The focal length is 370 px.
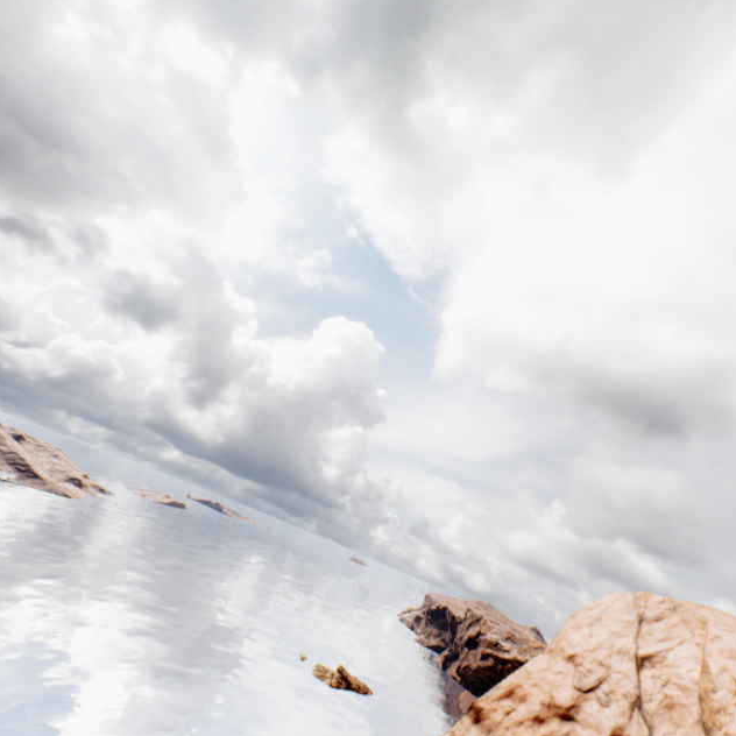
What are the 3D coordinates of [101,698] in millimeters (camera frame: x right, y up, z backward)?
(-25940, -32158, -36398)

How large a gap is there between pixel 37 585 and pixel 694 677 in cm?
7674

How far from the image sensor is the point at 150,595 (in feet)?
216

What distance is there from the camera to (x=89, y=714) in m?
33.7

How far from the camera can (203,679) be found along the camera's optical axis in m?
46.6

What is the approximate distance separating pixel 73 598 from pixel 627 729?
6776 cm

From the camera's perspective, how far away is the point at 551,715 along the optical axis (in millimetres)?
34900

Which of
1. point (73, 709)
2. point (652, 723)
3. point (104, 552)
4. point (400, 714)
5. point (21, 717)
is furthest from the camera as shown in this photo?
point (104, 552)

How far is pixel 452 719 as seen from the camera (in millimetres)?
65292

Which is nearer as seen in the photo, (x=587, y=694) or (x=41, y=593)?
(x=587, y=694)

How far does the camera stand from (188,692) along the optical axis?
42759 mm

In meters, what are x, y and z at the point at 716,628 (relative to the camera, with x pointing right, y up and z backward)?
(25.69, -19.16, -27.39)

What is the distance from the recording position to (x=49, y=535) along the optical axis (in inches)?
2988

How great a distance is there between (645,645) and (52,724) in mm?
51647

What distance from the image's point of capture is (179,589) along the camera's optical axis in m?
74.7

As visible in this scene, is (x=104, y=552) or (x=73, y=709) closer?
(x=73, y=709)

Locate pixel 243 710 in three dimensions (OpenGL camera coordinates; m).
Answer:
(-14.47, -39.96, -43.49)

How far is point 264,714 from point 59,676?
22.5 meters

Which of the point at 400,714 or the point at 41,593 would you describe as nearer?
the point at 41,593

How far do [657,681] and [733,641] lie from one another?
27.1 ft

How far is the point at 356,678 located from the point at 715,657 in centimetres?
5641

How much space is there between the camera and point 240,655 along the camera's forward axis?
2251 inches

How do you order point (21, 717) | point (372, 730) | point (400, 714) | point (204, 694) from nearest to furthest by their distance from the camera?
point (21, 717) < point (204, 694) < point (372, 730) < point (400, 714)
